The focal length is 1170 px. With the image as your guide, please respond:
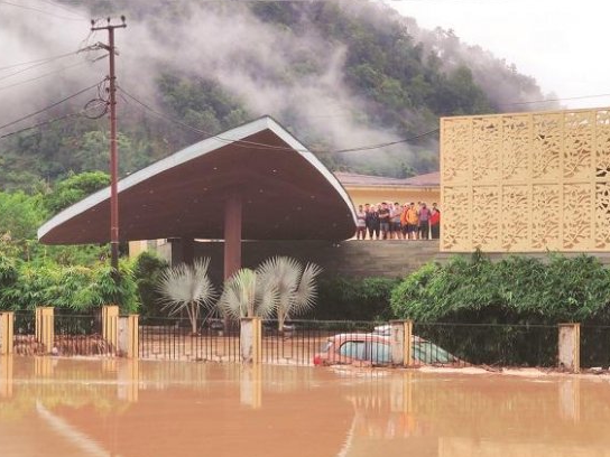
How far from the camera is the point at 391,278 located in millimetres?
35820

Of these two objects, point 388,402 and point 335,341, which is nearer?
point 388,402

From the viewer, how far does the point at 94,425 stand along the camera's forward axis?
42.7 ft

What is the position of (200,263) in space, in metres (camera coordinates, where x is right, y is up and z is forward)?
(-3.14, -1.06, 35.10)

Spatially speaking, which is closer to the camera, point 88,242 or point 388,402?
point 388,402

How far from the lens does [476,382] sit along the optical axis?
60.3 feet

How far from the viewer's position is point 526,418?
45.2 feet

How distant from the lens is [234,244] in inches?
1311

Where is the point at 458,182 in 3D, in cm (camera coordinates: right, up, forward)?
(290, 88, 2218)

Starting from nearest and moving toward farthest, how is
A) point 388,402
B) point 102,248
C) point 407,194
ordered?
point 388,402
point 407,194
point 102,248

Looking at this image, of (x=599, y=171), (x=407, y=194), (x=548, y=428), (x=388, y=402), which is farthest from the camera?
(x=407, y=194)

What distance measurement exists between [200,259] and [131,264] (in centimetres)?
235

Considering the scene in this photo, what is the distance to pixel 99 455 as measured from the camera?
1076 cm

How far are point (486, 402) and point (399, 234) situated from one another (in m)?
21.5

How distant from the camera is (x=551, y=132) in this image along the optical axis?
2134 centimetres

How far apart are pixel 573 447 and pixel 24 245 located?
165ft

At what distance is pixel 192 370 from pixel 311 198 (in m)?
13.3

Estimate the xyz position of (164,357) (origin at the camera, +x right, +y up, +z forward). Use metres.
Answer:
(-2.98, -2.74, 24.80)

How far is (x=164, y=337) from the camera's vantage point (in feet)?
102

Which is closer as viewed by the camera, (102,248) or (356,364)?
(356,364)

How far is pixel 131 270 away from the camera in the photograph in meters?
36.1

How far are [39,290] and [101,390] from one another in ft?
41.9

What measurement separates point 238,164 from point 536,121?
35.4 ft
